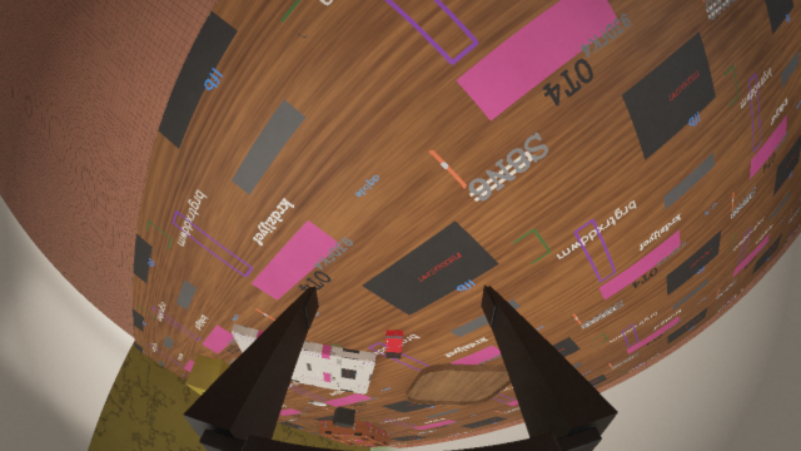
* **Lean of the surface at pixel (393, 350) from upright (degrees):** 90
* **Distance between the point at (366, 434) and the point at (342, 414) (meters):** 0.12
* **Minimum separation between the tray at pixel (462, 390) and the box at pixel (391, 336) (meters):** 0.06
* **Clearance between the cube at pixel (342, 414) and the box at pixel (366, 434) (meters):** 0.07
